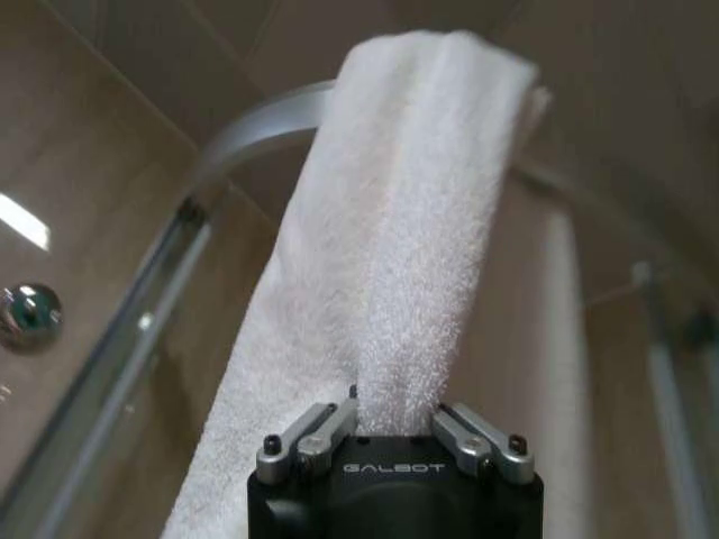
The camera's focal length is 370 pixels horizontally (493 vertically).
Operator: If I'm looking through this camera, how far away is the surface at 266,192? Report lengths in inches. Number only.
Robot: 40.1
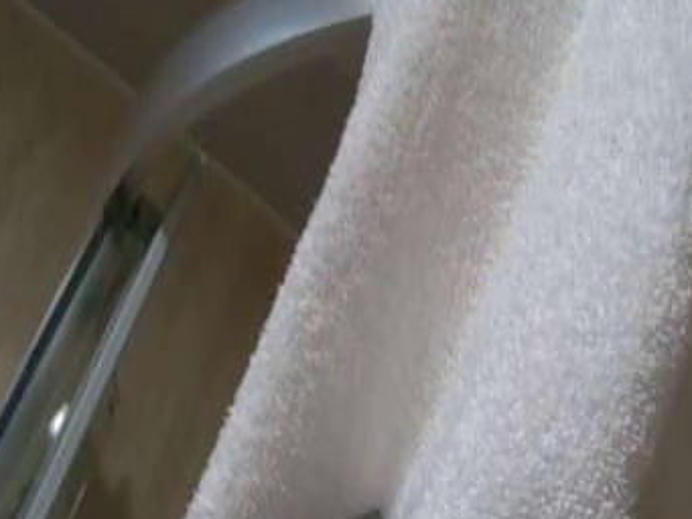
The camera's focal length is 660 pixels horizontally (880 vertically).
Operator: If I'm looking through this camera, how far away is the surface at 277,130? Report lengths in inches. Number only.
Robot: 38.2
